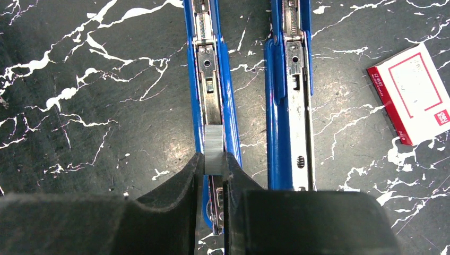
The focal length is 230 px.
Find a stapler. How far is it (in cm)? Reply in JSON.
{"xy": [289, 106], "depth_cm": 15.7}
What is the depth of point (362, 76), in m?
0.18
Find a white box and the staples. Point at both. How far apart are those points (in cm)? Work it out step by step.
White box: at (414, 93), depth: about 17.2 cm
Staples: at (214, 150), depth: about 14.9 cm
Gap across the image: about 15.6 cm
Depth gap = 17.2 - 14.9 = 2.3 cm
Distance = sqrt(gap across the image^2 + depth gap^2) = sqrt(15.6^2 + 2.3^2) = 15.8 cm
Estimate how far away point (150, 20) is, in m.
0.18
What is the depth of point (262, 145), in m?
0.19
